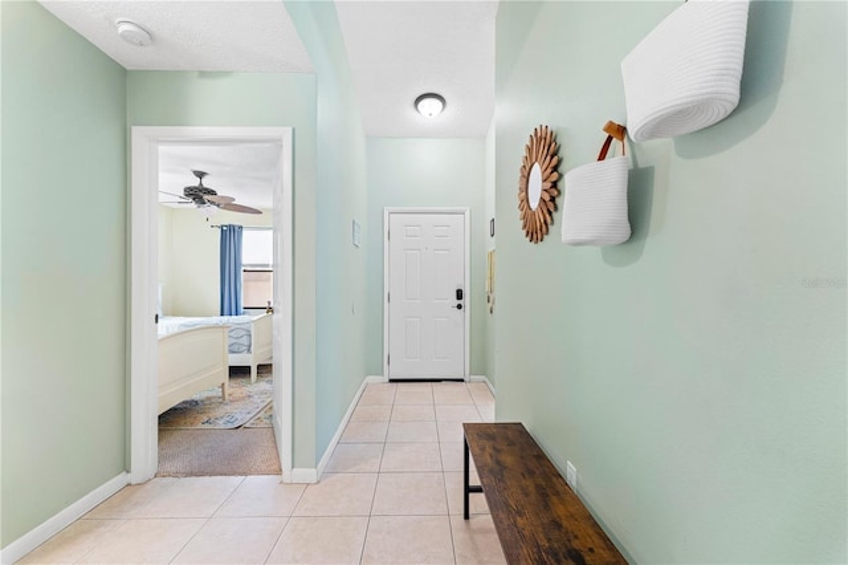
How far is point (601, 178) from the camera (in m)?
0.954
